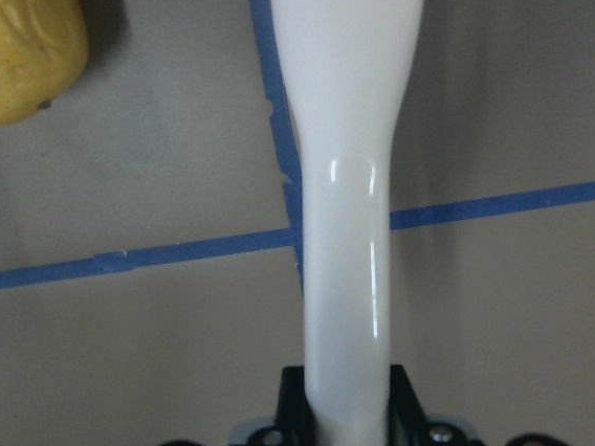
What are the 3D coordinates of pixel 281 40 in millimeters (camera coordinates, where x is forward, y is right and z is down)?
(121, -4, -46)

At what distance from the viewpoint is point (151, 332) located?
0.861ft

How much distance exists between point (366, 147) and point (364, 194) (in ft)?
0.039

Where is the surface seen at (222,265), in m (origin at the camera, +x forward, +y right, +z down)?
(0.244, -0.037, 0.021)

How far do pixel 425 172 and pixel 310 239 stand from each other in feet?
0.373

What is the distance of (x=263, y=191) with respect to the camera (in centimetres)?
22.7

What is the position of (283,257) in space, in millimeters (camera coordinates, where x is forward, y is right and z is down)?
(242, -7, 17)

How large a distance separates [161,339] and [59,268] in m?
0.064

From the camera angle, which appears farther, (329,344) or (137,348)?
(137,348)

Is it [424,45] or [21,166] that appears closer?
[424,45]

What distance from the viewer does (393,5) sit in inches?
4.34

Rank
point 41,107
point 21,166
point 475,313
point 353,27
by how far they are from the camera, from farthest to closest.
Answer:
point 475,313, point 21,166, point 41,107, point 353,27

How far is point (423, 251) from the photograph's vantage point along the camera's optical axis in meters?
0.240

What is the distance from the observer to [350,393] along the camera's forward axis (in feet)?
0.417

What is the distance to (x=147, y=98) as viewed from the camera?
20.8cm

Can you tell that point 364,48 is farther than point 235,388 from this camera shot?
No

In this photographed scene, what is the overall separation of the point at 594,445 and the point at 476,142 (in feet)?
0.733

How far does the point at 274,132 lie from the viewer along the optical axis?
0.214m

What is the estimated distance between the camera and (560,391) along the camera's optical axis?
281mm

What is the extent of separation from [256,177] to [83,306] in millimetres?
117

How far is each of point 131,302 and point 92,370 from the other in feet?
0.177

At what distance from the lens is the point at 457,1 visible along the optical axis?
190 mm

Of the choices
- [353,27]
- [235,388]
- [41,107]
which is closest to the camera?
[353,27]
